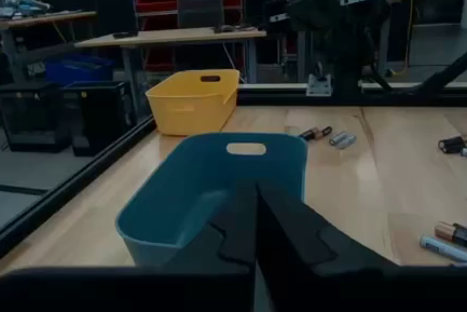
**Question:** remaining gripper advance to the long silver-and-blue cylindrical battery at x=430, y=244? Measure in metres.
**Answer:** 0.173 metres

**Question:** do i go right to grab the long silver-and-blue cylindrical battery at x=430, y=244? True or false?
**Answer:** true

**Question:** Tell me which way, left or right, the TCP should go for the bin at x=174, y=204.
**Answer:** left

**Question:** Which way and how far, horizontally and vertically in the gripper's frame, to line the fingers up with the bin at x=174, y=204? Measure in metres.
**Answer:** left by 0.061 metres / down by 0.141 metres

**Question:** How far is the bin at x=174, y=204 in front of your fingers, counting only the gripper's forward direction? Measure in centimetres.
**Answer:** 22.5 centimetres

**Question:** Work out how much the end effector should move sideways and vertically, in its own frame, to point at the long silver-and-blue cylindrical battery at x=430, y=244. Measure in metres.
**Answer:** right by 0.185 metres / down by 0.152 metres

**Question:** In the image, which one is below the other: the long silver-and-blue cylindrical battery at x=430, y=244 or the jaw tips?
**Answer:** the long silver-and-blue cylindrical battery at x=430, y=244

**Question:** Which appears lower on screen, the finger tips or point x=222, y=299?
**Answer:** point x=222, y=299

